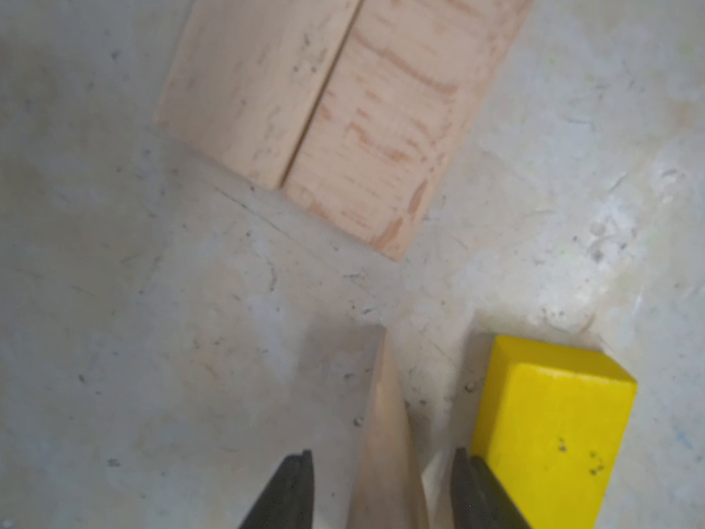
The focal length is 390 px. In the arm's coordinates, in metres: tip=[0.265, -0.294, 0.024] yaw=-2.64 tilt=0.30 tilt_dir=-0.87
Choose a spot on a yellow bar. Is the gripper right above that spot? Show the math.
Yellow bar: at (556, 431)
Spot straight below the gripper: (366, 433)
Offset right in the picture ~ 0.041 m
Offset up in the picture ~ 0.013 m
Picture right, in the arm's axes = (cos(yaw), sin(yaw)) = (cos(-2.64), sin(-2.64)) = (-0.877, -0.481)
Picture up, in the arm's axes = (-sin(yaw), cos(yaw)) = (0.481, -0.877)
Move = offset right * picture right + offset up * picture up = 0.041 * (-0.877, -0.481) + 0.013 * (0.481, -0.877) = (-0.030, -0.031) m
Goal = tip + move = (0.265, -0.294) + (-0.030, -0.031) = (0.235, -0.325) m
Distance to move = sqrt((-0.030)**2 + (-0.031)**2) = 0.043 m
Lined up (within 0.02 m)? 0.043 >= 0.02, so no
